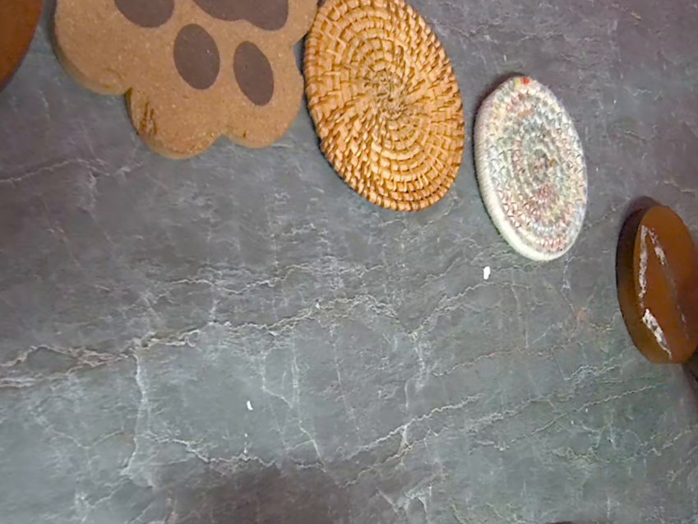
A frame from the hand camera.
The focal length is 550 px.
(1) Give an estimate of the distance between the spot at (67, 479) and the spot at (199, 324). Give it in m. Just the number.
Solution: 0.071
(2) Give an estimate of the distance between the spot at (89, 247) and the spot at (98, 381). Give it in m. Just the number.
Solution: 0.044
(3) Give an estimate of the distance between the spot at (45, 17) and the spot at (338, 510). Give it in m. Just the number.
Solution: 0.214
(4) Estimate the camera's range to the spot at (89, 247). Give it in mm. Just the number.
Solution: 184
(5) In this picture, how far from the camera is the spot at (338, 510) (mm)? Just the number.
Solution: 239
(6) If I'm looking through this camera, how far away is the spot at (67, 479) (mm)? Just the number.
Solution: 166
